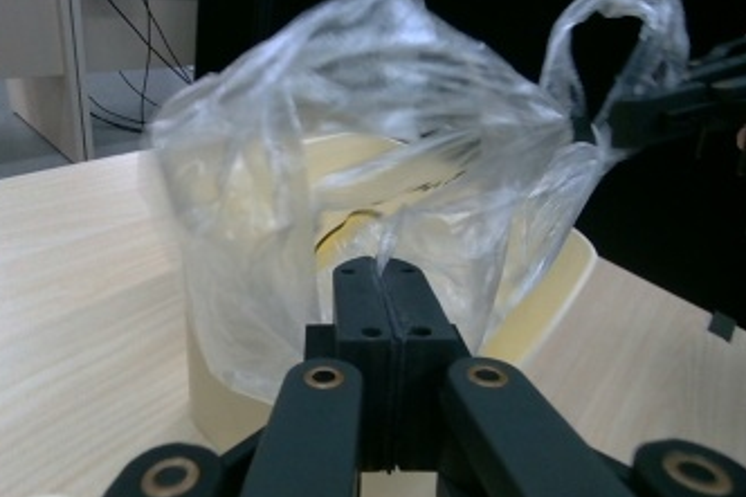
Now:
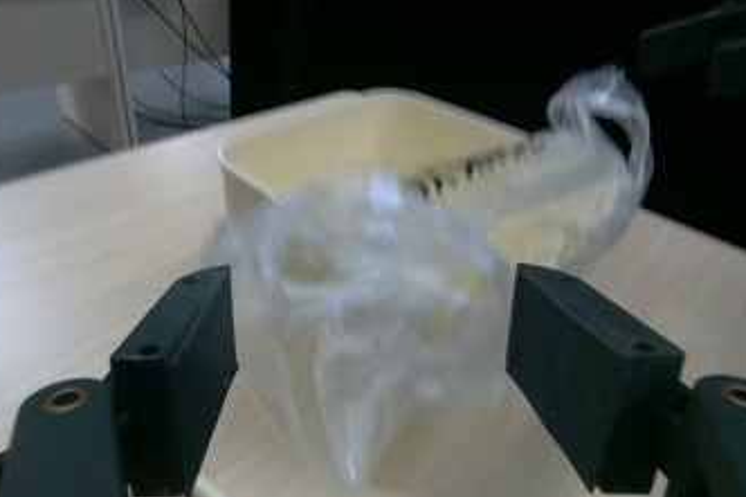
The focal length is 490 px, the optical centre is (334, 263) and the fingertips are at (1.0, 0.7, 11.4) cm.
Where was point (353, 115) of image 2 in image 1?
[335, 144]
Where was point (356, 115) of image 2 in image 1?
[337, 144]
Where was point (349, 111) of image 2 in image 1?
[332, 141]
